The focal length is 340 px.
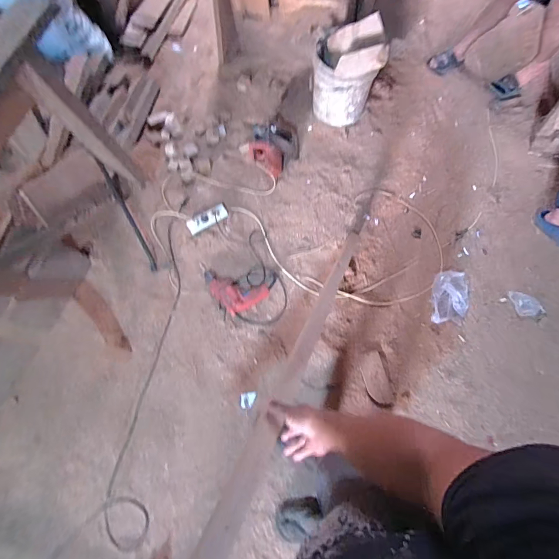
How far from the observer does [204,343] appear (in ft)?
4.705

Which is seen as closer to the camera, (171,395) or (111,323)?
(171,395)

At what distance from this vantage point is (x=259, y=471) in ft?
4.108

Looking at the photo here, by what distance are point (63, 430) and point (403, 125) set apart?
2.042m

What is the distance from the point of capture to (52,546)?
1208 millimetres

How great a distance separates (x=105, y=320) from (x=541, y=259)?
6.428 feet

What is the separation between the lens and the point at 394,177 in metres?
1.628

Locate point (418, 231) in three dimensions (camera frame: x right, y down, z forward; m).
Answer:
(0.659, -0.233, 1.566)

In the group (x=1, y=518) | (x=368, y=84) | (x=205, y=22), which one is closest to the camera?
(x=1, y=518)

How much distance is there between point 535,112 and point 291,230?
1546 millimetres

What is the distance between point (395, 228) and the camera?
157.9 cm

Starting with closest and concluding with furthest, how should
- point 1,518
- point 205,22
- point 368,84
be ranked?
point 1,518 → point 368,84 → point 205,22

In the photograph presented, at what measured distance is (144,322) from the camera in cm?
148.0

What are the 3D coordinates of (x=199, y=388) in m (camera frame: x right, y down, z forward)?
(-0.313, 0.424, 1.364)

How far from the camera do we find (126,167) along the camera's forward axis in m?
1.407

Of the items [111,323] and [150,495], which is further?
[111,323]

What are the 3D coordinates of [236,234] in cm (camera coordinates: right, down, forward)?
(-19.6, -21.3, 157.2)

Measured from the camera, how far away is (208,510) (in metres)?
1.227

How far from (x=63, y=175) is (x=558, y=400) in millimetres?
2048

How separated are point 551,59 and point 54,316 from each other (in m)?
2.664

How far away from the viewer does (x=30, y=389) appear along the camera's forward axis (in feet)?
4.422

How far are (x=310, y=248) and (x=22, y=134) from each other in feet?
4.172

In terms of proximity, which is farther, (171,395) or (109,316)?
(109,316)
